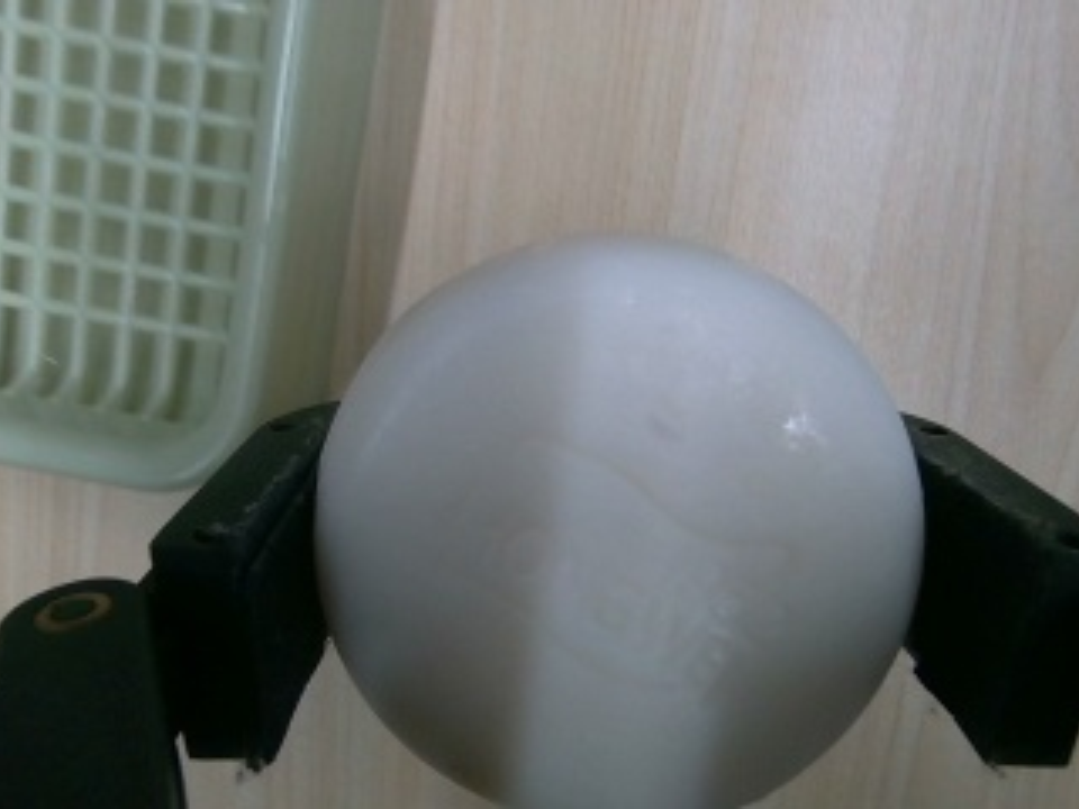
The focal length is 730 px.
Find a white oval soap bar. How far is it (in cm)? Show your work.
Position in the image: (618, 483)
Opposite edges: (318, 524), (918, 524)
Apparent size = 918 - 318 = 600 px
Real size ~ 6.1 cm
Depth = focal length * real size / apparent size = 730 * 6.1 / 600 = 7.4 cm
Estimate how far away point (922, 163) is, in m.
0.143
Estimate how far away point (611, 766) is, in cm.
7.1
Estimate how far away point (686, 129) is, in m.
0.144
